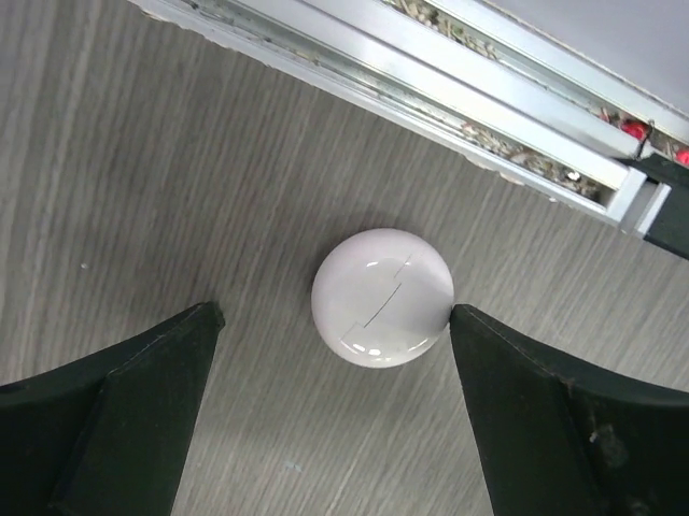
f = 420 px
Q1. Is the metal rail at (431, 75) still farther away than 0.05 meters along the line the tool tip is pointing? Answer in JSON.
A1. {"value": true}

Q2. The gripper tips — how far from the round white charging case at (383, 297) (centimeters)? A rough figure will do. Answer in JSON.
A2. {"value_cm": 2}

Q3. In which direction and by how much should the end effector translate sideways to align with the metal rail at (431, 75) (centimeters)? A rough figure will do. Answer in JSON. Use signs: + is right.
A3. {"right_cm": 4}

